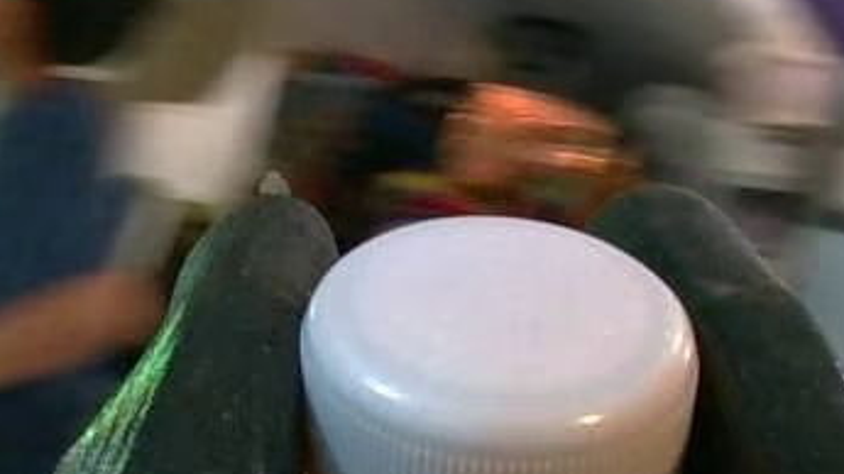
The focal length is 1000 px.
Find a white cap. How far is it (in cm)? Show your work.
Position in the image: (500, 367)
Endpoints: (311, 430), (688, 430)
Size in the image = 688 − 311 = 377 px
True size ≈ 2.5 cm
Distance = focal length × true size / size in the image = 1000 × 2.5 / 377 = 6.6 cm
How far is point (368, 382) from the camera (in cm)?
6.3
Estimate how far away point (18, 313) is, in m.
0.950
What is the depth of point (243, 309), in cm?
7.2
